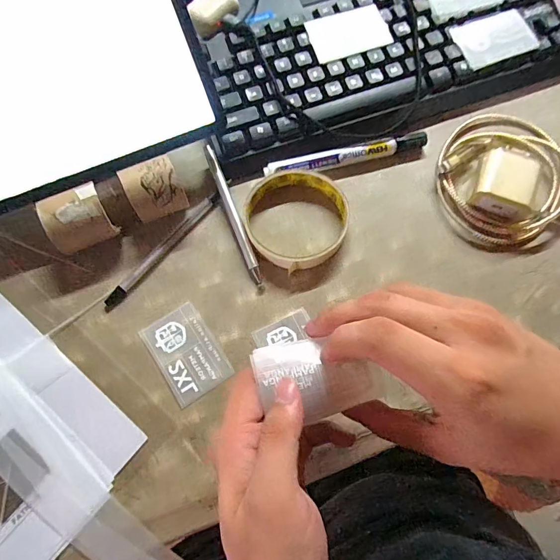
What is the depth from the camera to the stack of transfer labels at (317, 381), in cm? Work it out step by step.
Opposite edges: (255, 380), (384, 380)
Actual size parallel to the image plane: about 6.9 cm
Size in pixels = 384 - 255 = 129 px
Focal length: about 390 px
Depth = focal length * actual size / size in pixels = 390 * 6.9 / 129 = 20.9 cm
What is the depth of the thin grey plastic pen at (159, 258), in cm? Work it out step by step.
Opposite edges: (104, 309), (218, 195)
Actual size parallel to the image plane: about 12.9 cm
Size in pixels = sqrt((218 - 104)^2 + (309 - 195)^2) = 161 px
Depth = focal length * actual size / size in pixels = 390 * 12.9 / 161 = 31.2 cm
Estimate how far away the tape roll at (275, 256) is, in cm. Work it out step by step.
Opposite edges: (243, 222), (348, 222)
Actual size parallel to the image plane: about 8.4 cm
Size in pixels = 348 - 243 = 105 px
Depth = focal length * actual size / size in pixels = 390 * 8.4 / 105 = 31.2 cm
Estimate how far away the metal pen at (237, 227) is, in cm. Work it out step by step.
Opposite edges: (205, 144), (261, 291)
Actual size parallel to the image plane: about 12.9 cm
Size in pixels = sqrt((261 - 205)^2 + (291 - 144)^2) = 157 px
Depth = focal length * actual size / size in pixels = 390 * 12.9 / 157 = 32.0 cm
